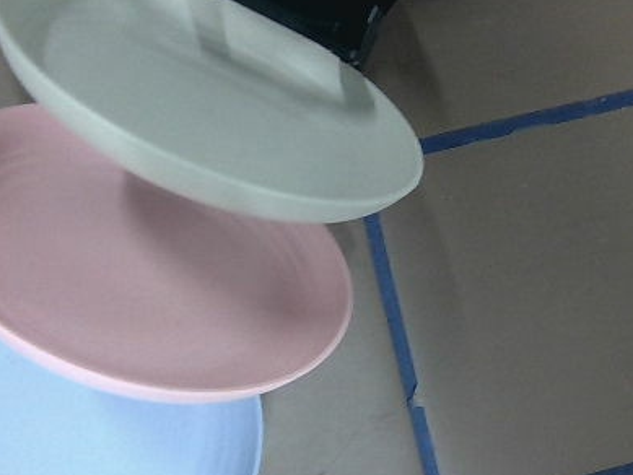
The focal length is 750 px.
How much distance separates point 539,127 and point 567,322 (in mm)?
124

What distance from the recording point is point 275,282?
0.378m

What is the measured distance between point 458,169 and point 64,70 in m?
0.237

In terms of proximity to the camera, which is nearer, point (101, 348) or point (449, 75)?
point (101, 348)

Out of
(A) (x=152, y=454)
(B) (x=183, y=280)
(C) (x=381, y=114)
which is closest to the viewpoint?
(B) (x=183, y=280)

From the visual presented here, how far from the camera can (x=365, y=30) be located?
413mm

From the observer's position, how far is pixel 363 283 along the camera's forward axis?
46.1cm

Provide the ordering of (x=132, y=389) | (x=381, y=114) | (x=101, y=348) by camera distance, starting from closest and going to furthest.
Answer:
(x=132, y=389) → (x=101, y=348) → (x=381, y=114)

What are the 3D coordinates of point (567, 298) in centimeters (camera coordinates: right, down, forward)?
(15.8, 3.8, 47.0)

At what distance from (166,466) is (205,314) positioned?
139mm

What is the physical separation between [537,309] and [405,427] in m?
0.111

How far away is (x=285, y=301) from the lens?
1.211 feet

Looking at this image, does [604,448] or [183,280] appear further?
[604,448]

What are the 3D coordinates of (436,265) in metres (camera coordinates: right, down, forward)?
(0.074, 0.018, 0.462)

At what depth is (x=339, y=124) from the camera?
0.398 metres

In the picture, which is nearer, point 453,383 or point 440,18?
point 440,18

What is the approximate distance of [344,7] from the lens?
404 mm

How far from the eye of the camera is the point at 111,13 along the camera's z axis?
14.65 inches

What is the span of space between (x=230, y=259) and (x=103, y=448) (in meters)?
0.152

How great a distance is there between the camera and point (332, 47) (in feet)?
1.355

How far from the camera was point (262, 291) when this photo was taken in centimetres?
37.1

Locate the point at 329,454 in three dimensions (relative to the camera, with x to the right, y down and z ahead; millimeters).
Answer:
(8, 137, 474)

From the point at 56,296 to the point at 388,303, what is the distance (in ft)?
0.693
